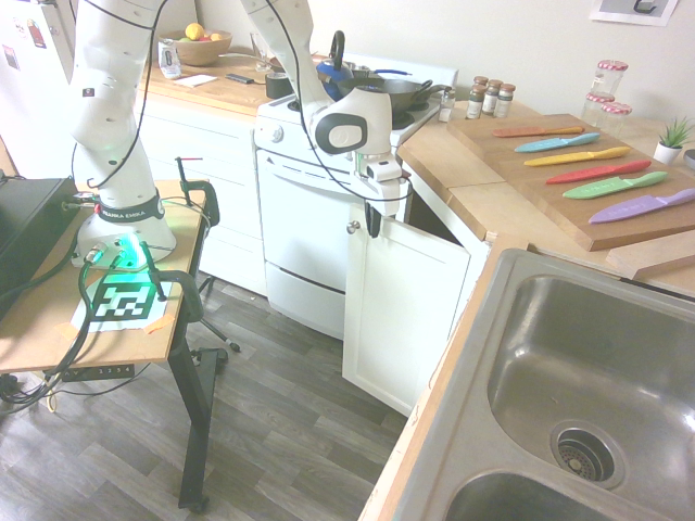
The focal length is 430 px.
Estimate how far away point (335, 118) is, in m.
0.849
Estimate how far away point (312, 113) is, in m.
0.912
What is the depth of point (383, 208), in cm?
93.1
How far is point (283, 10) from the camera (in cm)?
71.6
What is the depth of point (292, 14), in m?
0.724
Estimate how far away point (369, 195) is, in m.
0.992
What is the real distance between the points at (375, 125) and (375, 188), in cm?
13.9
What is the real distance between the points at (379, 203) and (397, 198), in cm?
4.4
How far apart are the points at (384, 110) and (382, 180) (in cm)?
14.4
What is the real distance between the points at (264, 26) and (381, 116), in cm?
28.1
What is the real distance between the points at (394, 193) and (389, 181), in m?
0.028
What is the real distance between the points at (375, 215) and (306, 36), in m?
0.418
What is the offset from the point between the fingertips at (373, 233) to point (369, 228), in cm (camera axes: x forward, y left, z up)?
-1.6, 0.9, 1.2
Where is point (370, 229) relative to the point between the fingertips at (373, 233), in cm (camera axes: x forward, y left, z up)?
-2.1, 0.7, 0.9
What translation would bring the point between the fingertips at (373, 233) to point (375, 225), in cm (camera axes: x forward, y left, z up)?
-2.7, -0.4, 2.0
